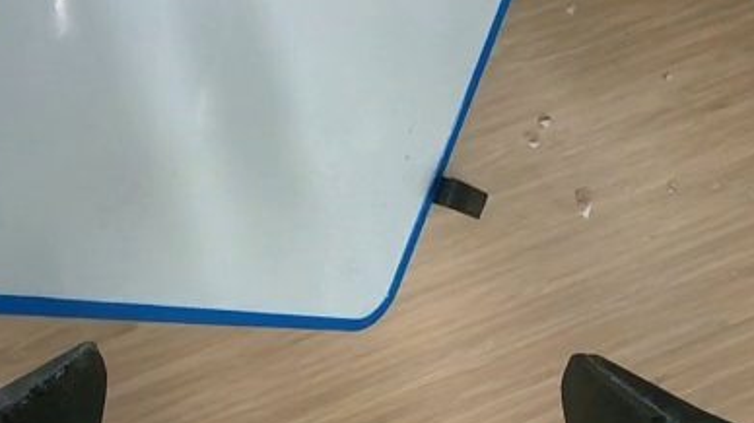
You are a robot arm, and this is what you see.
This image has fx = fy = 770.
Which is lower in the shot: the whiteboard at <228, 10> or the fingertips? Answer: The fingertips
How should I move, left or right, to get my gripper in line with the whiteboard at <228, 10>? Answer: Left
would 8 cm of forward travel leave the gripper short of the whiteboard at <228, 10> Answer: Yes
